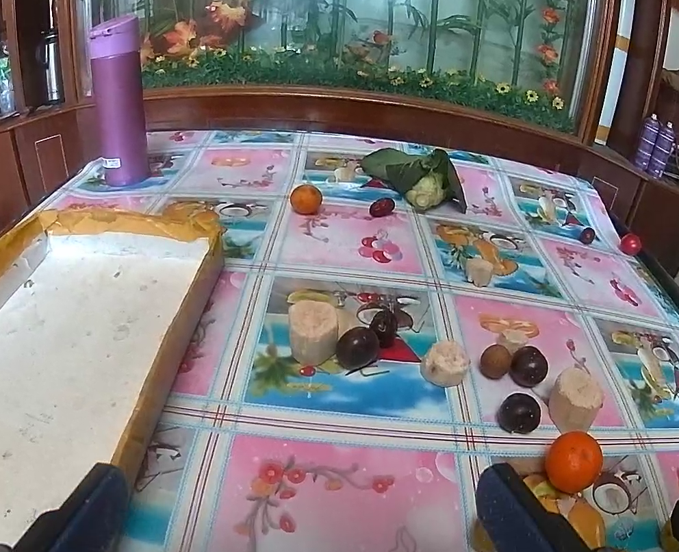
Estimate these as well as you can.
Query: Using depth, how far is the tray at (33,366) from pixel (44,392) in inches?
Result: About 1.1 in, straight-line.
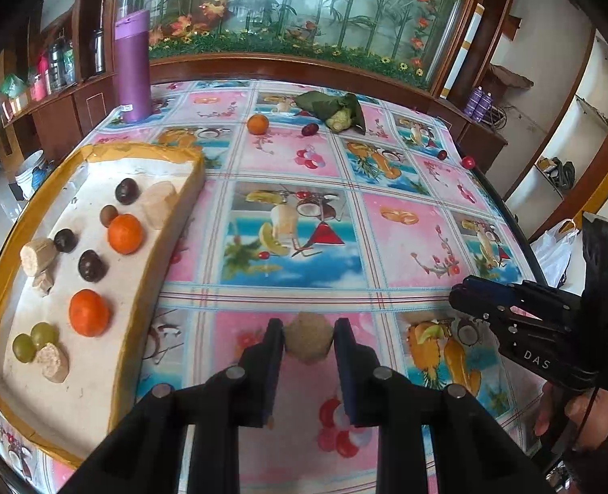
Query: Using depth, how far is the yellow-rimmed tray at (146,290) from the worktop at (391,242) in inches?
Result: About 8.9 in, straight-line.
